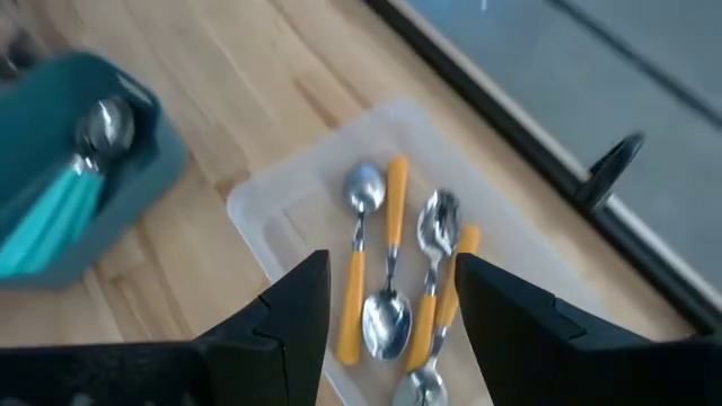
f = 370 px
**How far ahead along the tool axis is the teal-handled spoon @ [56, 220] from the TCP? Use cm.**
It's 20.2 cm.

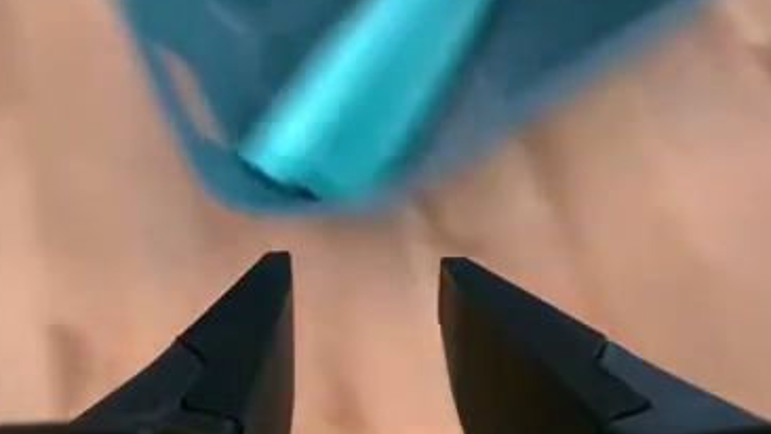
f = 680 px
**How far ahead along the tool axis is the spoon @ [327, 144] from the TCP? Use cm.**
It's 13.2 cm.

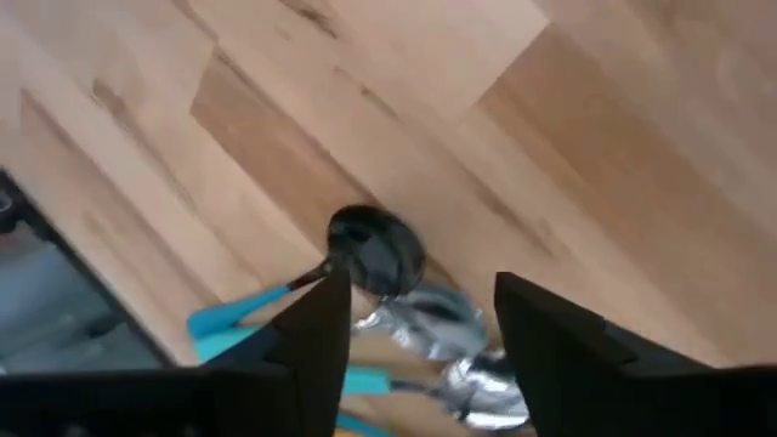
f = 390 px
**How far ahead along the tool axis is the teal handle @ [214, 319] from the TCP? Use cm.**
It's 10.5 cm.

